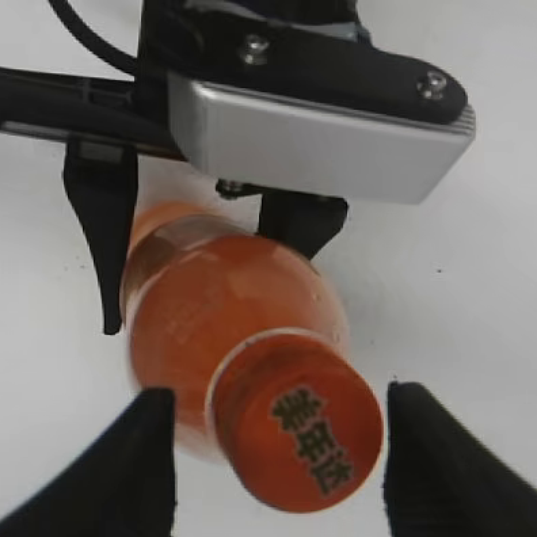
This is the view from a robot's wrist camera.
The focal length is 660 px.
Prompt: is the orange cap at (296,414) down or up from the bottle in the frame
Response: down

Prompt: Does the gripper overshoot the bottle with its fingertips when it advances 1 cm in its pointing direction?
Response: no

